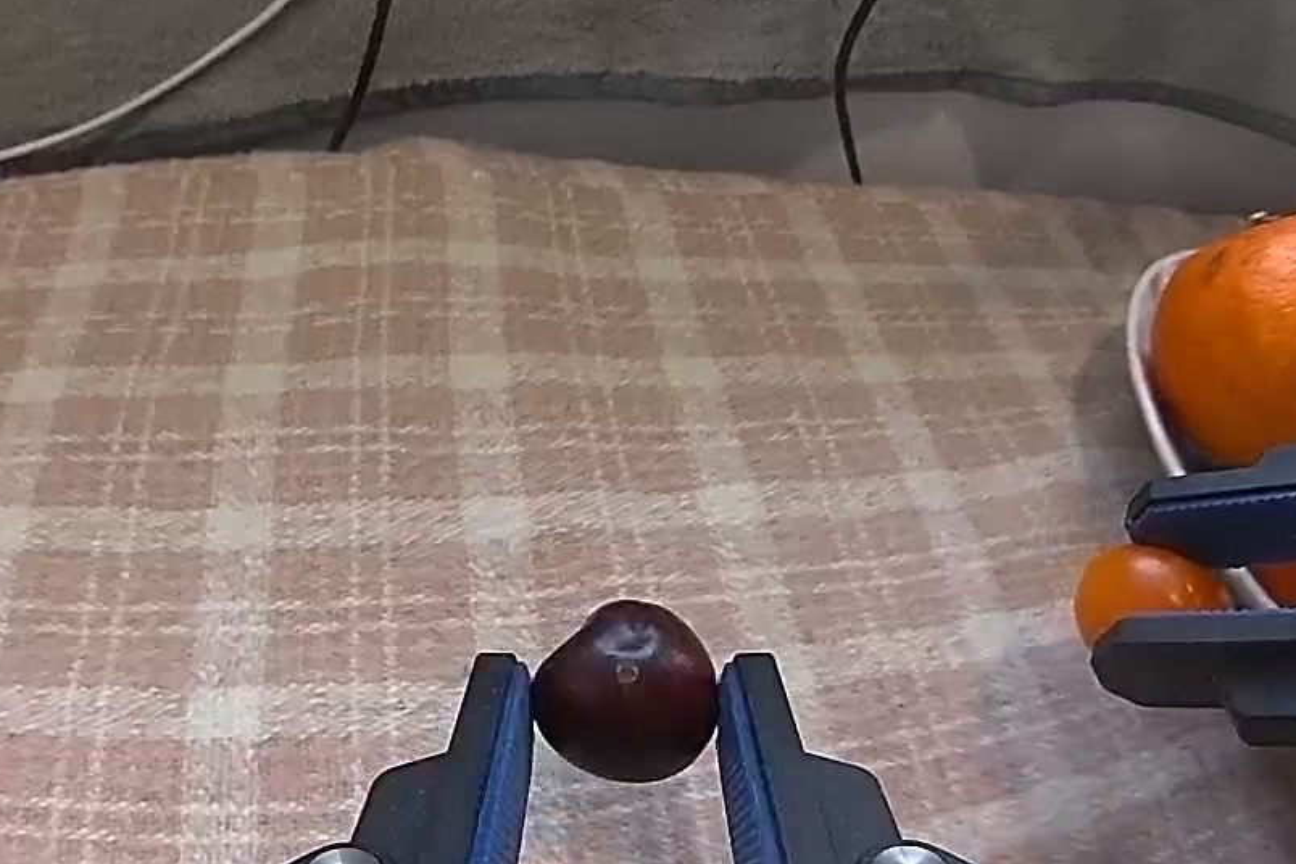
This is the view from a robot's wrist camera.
Input: how wide the dark cherry is (m)?
Output: 0.023 m.
Input: Estimate depth: the dark cherry. [m]
Output: 0.116 m.
